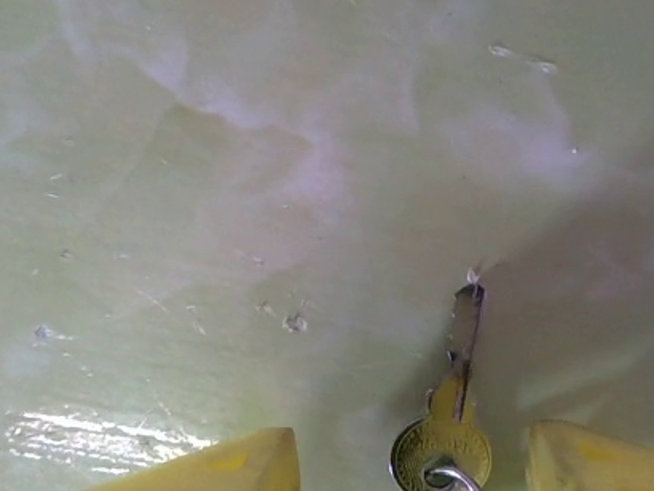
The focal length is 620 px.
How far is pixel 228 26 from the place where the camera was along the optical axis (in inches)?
3.96

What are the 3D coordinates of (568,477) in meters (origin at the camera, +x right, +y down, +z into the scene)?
(0.028, 0.027, 0.071)

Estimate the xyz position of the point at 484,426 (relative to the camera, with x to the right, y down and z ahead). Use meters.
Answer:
(0.025, 0.028, 0.097)

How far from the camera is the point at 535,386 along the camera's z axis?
0.095 metres

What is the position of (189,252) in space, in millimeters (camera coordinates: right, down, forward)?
(-22, 1, 104)

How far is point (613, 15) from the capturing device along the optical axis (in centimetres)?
8.9

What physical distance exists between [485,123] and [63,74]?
0.228ft

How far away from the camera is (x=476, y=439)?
95mm

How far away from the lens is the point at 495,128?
0.307 feet

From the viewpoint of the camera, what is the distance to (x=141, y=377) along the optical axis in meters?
0.107

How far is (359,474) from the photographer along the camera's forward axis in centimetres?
10.1

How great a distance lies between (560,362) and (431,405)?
21mm

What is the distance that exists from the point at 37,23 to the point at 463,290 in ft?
0.271

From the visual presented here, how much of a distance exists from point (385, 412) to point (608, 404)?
35mm

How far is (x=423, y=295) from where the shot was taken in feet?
0.319

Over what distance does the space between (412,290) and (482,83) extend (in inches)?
1.35

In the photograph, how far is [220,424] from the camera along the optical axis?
105mm
